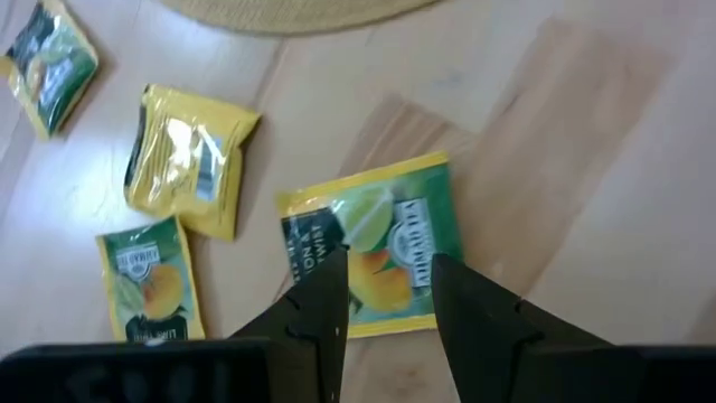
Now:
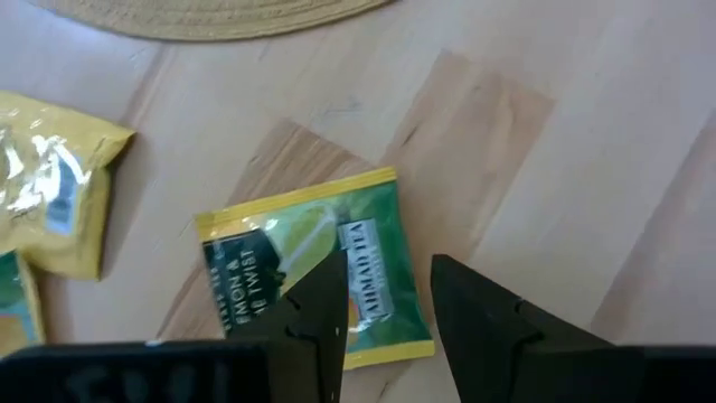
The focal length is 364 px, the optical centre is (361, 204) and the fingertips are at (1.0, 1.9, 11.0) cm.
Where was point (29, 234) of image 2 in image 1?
[184, 202]
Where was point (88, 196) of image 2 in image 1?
[227, 171]
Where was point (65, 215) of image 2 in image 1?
[209, 186]
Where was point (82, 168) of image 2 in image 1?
[220, 147]
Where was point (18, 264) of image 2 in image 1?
[176, 226]
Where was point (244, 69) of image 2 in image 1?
[354, 53]
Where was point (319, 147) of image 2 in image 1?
[422, 118]
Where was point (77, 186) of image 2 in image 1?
[217, 162]
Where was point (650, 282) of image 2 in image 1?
out of view
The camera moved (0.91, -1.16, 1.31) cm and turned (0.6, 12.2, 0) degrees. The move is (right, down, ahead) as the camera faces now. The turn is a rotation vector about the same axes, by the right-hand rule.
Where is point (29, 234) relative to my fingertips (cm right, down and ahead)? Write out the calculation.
In image 1: (184, 202)
Lens distortion: small
With the camera's turn undone = (184, 202) rotated by (-0.6, -12.2, 0) degrees = (75, 206)
Parallax in x = 75 - 29 = 46 px
Pixels from centre = 75 - 361 = -286 px
Depth = (focal length * move right - pixels from centre * move ahead) / parallax = (364 * 0.91 - (-286) * 1.31) / 46 = (331.24 - (-374.66)) / 46 = 705.9 / 46 = 15.3 cm
Right of the camera ≈ -14.2 cm
Down from the camera ≈ 1.3 cm
Offset = (right, down, depth) - fingertips = (-14.2, 1.3, 15.3) - (1.0, 1.9, 11.0) = (-15.2, -0.6, 4.3) cm
Between the fingers? no
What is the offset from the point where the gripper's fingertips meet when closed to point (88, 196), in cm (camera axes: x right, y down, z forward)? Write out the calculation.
In image 1: (227, 171)
Lens distortion: small
With the camera's turn undone = (227, 171) rotated by (-0.6, -12.2, 0) degrees = (130, 171)
Parallax in x = 130 - 88 = 42 px
Pixels from centre = 130 - 361 = -231 px
Depth = (focal length * move right - pixels from centre * move ahead) / parallax = (364 * 0.91 - (-231) * 1.31) / 42 = (331.24 - (-302.61)) / 42 = 633.85 / 42 = 15.1 cm
Right of the camera ≈ -11.5 cm
Down from the camera ≈ -0.4 cm
Offset = (right, down, depth) - fingertips = (-11.5, -0.4, 15.1) - (1.0, 1.9, 11.0) = (-12.5, -2.3, 4.1) cm
Between the fingers? no
